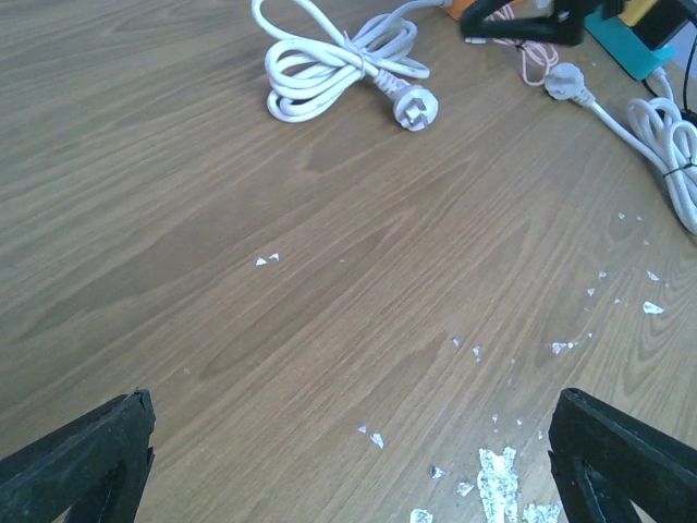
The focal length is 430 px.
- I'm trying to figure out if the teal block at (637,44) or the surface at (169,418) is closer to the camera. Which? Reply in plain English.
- Pretty sure it's the surface at (169,418).
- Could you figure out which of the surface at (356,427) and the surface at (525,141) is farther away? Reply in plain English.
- The surface at (525,141) lies farther out.
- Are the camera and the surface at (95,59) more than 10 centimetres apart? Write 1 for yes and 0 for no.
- 1
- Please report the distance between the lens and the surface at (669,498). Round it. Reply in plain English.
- Maybe 6 centimetres.
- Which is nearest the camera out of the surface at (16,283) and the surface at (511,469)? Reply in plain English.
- The surface at (16,283) is nearer.
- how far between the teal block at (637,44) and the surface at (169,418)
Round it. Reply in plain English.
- Roughly 62 centimetres.
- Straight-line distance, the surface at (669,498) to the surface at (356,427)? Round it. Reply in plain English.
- 19 centimetres or so.
